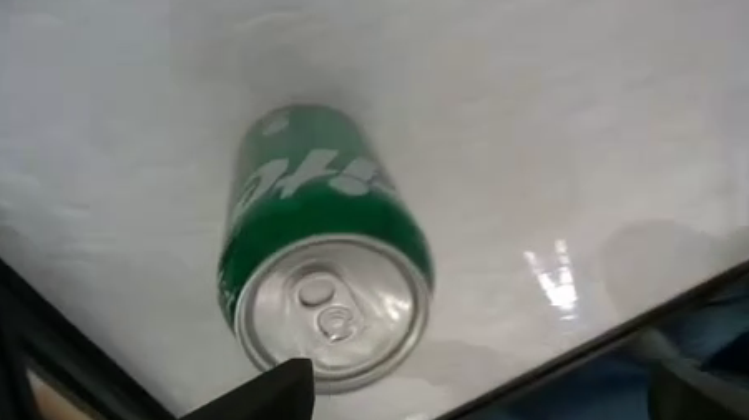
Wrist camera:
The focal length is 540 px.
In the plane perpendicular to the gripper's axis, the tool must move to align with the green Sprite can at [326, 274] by 0.035 m to the left and 0.007 m up.
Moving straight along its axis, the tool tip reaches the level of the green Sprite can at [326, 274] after 0.050 m.
